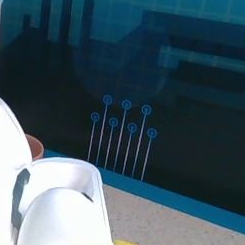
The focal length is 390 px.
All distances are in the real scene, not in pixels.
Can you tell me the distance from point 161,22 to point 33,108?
30.5 centimetres

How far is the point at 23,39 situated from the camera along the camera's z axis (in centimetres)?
74.7

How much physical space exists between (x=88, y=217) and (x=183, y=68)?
0.614 metres

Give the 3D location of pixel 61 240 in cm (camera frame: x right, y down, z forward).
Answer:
(-1.0, 2.0, 6.5)

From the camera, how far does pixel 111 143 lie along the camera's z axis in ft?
2.438

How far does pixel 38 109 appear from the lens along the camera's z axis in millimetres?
778

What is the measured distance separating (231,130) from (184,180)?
4.76 inches

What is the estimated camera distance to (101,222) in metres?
0.071

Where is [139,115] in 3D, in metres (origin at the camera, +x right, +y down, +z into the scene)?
(0.028, -0.012, 0.711)

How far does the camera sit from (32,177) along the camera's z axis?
9.7cm

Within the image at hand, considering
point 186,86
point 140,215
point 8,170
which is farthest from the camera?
point 186,86

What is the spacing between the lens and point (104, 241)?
0.071 m

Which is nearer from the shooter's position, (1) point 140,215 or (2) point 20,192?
(2) point 20,192

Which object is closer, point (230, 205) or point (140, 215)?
point (140, 215)

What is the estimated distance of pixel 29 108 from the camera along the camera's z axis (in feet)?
2.575

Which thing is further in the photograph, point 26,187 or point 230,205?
point 230,205

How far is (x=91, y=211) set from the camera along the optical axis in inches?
2.72

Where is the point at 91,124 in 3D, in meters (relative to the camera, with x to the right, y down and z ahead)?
(-0.061, 0.004, 0.747)

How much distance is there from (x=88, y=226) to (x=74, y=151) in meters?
0.715

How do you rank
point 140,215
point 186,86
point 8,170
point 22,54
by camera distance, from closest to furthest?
point 8,170
point 140,215
point 186,86
point 22,54

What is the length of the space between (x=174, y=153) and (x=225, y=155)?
83 mm

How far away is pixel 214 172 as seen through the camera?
691 millimetres

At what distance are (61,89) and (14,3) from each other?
19.1cm
